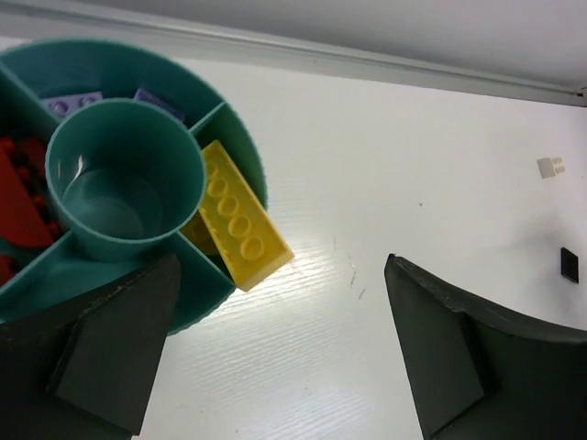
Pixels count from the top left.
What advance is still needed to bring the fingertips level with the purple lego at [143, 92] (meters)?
Approximately 0.114 meters.
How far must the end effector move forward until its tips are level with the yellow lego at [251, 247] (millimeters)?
That'd be 30 millimeters.
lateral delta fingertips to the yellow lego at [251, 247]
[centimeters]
Should be 1.7 centimeters to the left.
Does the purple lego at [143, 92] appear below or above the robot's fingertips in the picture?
The purple lego at [143, 92] appears above the robot's fingertips in the picture.
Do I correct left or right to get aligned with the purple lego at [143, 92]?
Pretty sure it's left.
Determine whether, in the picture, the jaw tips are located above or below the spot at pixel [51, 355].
The jaw tips appear above the spot at pixel [51, 355] in the picture.
